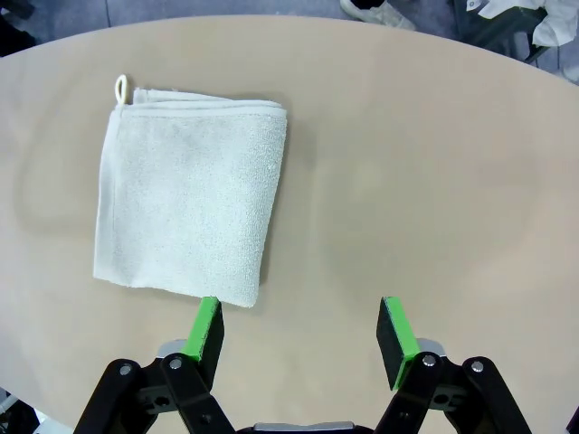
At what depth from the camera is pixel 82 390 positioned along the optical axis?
368mm

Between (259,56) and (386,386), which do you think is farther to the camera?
(386,386)

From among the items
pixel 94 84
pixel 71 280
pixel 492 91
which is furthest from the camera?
pixel 71 280

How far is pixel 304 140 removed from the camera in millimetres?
291

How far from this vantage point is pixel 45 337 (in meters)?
0.36

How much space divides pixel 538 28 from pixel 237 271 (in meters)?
1.07

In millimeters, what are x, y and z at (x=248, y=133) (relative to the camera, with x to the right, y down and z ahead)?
(-40, -84, 291)

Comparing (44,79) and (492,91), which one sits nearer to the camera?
(492,91)

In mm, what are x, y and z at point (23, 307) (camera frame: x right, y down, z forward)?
(-397, 123, 357)

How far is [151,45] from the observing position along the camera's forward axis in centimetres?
28.7

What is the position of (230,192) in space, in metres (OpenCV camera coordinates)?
(-0.057, -0.031, 0.301)

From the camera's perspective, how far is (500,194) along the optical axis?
0.922ft

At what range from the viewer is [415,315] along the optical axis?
0.31 meters

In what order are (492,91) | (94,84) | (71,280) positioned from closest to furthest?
(492,91)
(94,84)
(71,280)

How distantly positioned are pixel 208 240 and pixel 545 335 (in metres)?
0.41

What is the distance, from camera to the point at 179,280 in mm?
321

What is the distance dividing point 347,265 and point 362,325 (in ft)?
0.21

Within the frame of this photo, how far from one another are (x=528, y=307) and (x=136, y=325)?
45.2 cm

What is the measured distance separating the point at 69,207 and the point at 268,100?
260 mm

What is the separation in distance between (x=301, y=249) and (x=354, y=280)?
5.9 cm

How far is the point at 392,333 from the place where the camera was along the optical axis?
11.6 centimetres

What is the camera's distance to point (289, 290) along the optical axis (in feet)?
1.03

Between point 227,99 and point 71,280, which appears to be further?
point 71,280
